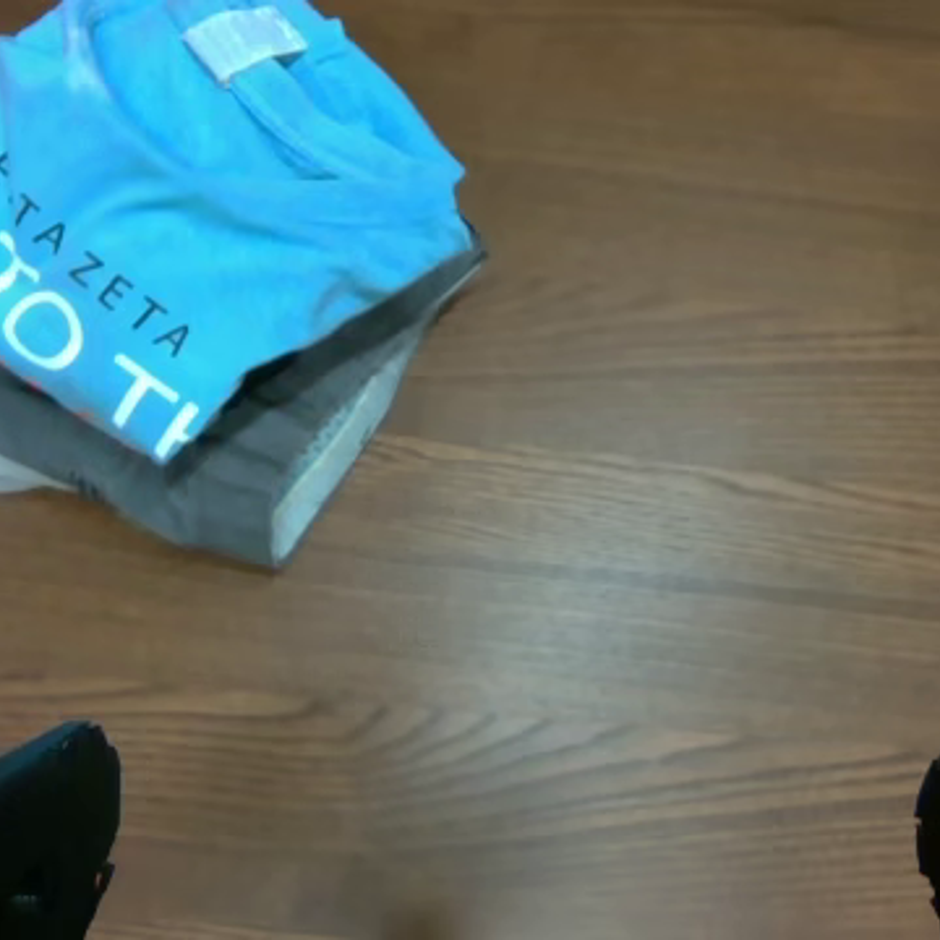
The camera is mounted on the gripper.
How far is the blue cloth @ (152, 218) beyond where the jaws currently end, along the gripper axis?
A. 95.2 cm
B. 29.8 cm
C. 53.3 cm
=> B
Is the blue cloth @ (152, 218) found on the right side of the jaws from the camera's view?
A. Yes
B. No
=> B
